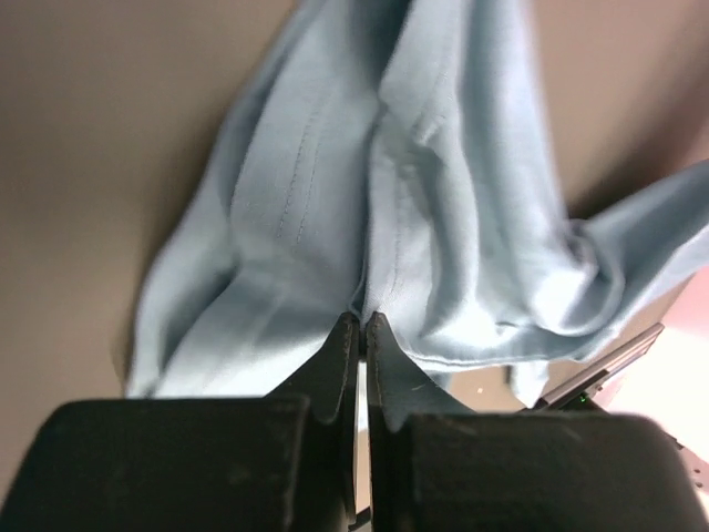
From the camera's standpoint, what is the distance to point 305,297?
0.576 feet

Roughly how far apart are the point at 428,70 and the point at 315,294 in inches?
3.71

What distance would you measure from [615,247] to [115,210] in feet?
0.986

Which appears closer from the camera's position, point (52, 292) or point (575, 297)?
point (52, 292)

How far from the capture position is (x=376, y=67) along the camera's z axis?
0.494 feet

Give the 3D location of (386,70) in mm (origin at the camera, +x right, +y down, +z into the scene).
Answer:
(9, -68, 150)

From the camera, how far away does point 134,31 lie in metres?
0.108

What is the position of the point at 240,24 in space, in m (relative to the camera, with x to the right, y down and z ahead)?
(-0.034, -0.068, 0.121)

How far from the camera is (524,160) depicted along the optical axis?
19.2cm

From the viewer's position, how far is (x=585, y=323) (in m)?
0.278

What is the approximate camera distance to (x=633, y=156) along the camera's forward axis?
0.324 m

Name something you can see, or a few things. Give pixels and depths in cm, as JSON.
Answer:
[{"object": "pale cloth", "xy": [443, 201], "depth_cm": 18.1}]

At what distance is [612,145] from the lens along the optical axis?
29.5 centimetres

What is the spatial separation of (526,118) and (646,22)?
0.408 ft

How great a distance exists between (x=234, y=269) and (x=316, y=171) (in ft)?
0.160

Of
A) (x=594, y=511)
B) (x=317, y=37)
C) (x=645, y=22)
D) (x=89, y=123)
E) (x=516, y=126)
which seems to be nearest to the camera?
(x=594, y=511)

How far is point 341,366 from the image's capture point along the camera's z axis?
96mm

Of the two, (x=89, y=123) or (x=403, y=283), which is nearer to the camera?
(x=89, y=123)
